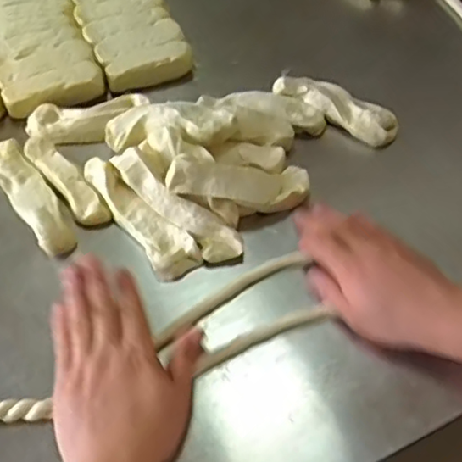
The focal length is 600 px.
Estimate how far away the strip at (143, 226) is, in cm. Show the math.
Edge pixels: (94, 157), (185, 274)
True span ~ 14.1 cm
Span in pixels = sqrt((185 - 94)**2 + (274 - 157)**2) = 148 px
Distance = focal length * true span / span in pixels = 600 * 14.1 / 148 = 57.2 cm
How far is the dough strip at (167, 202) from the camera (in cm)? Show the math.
Edge pixels: (124, 151), (234, 260)
True span ~ 14.8 cm
Span in pixels = sqrt((234 - 124)**2 + (260 - 151)**2) = 155 px
Distance = focal length * true span / span in pixels = 600 * 14.8 / 155 = 57.3 cm
